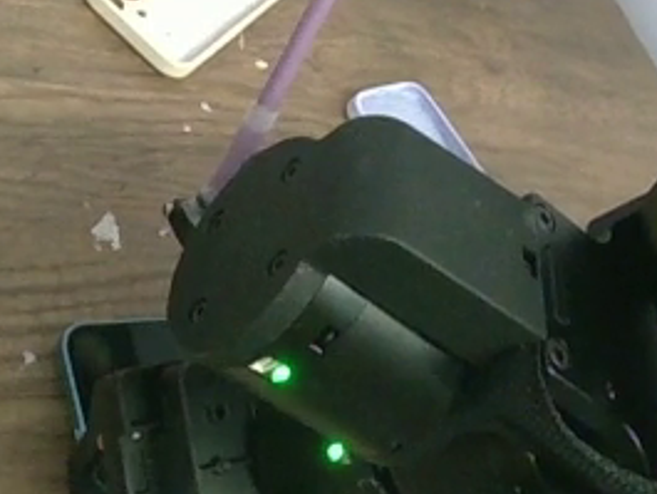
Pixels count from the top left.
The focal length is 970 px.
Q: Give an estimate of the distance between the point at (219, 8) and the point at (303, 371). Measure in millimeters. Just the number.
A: 394
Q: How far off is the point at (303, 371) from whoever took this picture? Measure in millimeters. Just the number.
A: 213
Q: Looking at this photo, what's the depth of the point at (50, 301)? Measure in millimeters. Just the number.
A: 406
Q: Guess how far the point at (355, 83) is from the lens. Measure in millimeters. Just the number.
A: 620
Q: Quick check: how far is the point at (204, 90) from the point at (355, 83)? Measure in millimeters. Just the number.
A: 126
